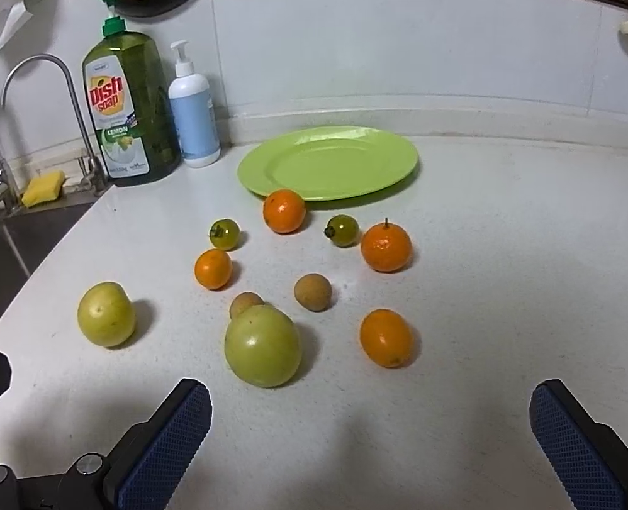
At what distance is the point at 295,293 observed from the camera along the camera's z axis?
0.28 m

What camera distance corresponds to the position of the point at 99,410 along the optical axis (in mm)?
232

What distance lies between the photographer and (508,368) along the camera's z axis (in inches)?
8.69

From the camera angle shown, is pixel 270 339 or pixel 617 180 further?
pixel 617 180

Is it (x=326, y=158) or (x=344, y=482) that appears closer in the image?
(x=344, y=482)

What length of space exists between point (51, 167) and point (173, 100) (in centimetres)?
39.7

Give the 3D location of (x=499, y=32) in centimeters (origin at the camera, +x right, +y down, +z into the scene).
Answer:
(25.7, -33.0, 45.0)

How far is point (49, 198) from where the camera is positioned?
597mm

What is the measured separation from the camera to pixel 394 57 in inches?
19.82

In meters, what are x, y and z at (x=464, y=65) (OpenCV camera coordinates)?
(0.211, -0.282, 0.492)

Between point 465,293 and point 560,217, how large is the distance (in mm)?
174

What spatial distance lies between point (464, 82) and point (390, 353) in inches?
18.20

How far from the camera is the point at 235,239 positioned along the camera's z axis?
358mm

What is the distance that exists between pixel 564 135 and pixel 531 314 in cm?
42.3

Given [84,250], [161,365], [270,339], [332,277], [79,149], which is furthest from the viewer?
[79,149]

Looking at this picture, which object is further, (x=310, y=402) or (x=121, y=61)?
(x=121, y=61)

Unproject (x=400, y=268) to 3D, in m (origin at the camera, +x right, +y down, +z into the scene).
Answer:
(0.071, 0.011, 0.315)

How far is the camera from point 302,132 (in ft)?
1.80

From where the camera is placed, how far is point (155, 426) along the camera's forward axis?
3.33 inches

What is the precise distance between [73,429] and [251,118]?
19.33 inches

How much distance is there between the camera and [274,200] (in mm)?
363

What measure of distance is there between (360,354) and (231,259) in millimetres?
161

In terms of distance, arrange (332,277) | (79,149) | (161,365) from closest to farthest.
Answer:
(161,365) → (332,277) → (79,149)
